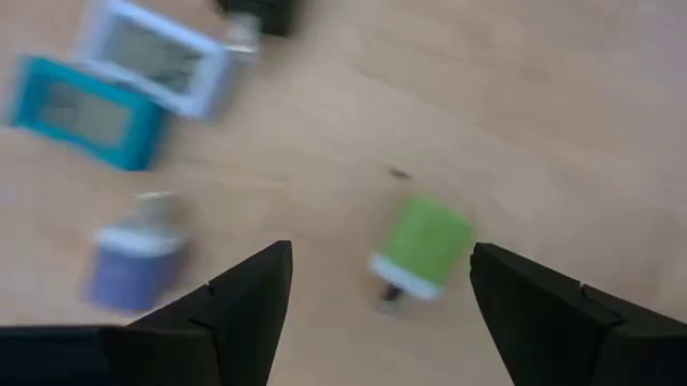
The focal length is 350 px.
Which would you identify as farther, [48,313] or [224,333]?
[48,313]

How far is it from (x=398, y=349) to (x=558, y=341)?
0.11 metres

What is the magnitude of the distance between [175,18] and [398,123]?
114mm

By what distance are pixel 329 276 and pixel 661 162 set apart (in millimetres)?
159

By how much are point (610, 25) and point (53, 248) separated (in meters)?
0.28

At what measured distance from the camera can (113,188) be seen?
16.9cm

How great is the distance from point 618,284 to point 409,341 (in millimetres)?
100

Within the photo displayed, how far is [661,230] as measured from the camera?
156 millimetres

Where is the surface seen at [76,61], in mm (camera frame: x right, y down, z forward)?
(-126, -62, 165)

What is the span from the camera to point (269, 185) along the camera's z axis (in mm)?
164

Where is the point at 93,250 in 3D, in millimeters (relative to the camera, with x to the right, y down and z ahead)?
(-123, 28, 172)

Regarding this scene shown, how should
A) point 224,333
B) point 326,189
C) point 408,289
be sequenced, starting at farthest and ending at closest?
point 326,189 → point 408,289 → point 224,333

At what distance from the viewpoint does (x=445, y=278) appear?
14.7 cm

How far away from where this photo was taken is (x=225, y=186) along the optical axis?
166mm

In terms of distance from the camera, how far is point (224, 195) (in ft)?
0.55

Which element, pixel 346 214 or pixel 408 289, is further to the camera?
pixel 346 214

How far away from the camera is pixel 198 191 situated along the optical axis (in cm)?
16.7

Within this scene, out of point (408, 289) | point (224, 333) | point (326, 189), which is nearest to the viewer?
point (224, 333)

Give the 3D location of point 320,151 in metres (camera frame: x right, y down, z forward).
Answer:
(-0.010, -0.019, 0.162)

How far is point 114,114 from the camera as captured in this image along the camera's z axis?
6.12 inches

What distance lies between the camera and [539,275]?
7.8 cm

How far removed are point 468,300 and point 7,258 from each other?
0.23m
